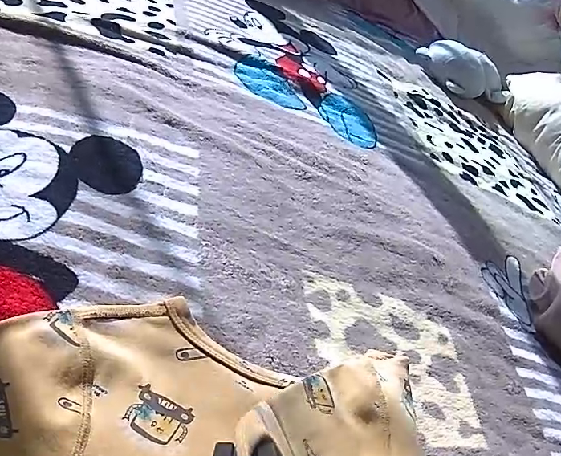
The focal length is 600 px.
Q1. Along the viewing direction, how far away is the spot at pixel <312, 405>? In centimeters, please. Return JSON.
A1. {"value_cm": 32.3}

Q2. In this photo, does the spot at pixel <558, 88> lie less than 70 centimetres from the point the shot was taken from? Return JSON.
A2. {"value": false}

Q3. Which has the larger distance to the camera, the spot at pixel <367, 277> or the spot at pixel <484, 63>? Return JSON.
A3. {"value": "spot at pixel <484, 63>"}

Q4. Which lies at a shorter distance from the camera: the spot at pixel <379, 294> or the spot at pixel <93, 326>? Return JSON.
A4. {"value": "spot at pixel <93, 326>"}

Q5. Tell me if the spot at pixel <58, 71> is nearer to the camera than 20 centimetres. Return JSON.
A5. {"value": false}

